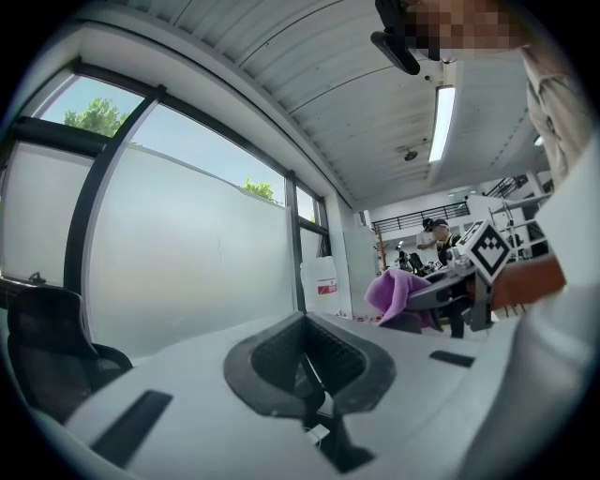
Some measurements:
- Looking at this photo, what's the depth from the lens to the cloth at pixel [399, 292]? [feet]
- Approximately 0.6 feet.
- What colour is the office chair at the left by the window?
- Black
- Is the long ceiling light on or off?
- It is on
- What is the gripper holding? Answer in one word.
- Nothing
